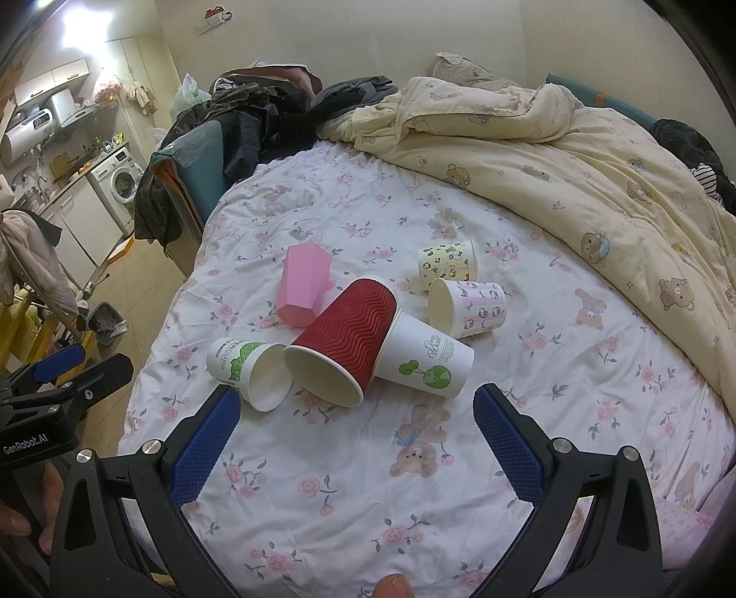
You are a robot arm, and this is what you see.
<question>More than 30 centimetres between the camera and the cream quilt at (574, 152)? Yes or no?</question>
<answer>yes</answer>
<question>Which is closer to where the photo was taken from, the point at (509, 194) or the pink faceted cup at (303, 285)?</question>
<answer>Closer: the pink faceted cup at (303, 285)</answer>
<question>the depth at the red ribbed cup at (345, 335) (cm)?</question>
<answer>25.1 centimetres, roughly.</answer>
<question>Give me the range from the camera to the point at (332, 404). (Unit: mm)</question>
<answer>Maybe 281 millimetres.</answer>
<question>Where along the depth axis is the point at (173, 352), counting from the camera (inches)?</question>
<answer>Maybe 12.6 inches.</answer>
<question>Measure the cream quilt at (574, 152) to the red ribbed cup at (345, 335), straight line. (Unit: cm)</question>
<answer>Just about 65.9 centimetres.</answer>
